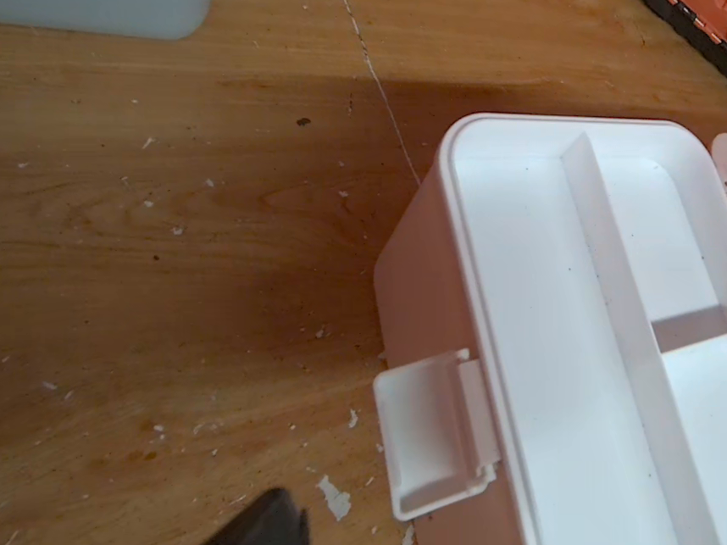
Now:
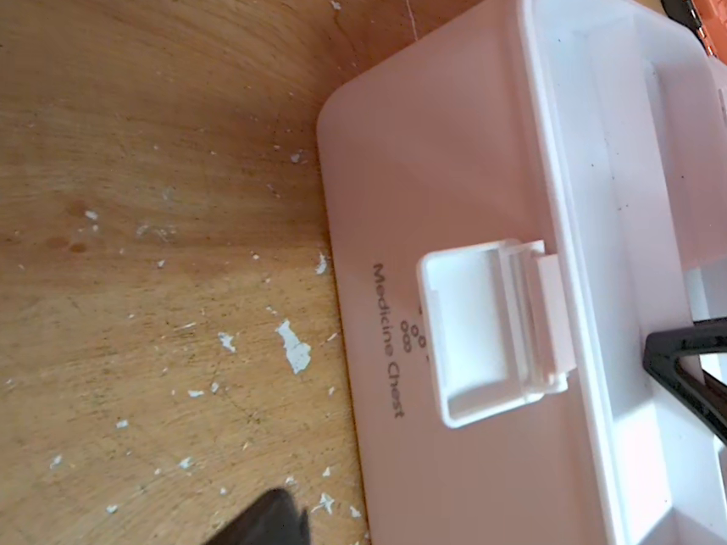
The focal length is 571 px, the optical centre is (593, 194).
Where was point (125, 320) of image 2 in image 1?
[190, 505]
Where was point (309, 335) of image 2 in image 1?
[348, 484]
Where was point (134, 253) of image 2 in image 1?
[193, 449]
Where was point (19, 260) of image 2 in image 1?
[110, 476]
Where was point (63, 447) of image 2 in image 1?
out of view
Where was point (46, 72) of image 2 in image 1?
[118, 330]
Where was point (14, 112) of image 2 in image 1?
[99, 366]
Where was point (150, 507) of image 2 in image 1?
out of view
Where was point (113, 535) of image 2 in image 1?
out of view
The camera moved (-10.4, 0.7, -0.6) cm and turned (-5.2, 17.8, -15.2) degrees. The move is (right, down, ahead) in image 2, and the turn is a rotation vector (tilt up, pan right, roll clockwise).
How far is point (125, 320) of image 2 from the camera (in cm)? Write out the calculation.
Match in image 1: (190, 505)
Lens distortion: small, but non-square pixels can throw off triangulation
Estimated depth ≈ 18.3 cm
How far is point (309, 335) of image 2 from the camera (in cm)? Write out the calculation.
Match in image 1: (348, 484)
Lens distortion: small, but non-square pixels can throw off triangulation
Estimated depth ≈ 23.1 cm
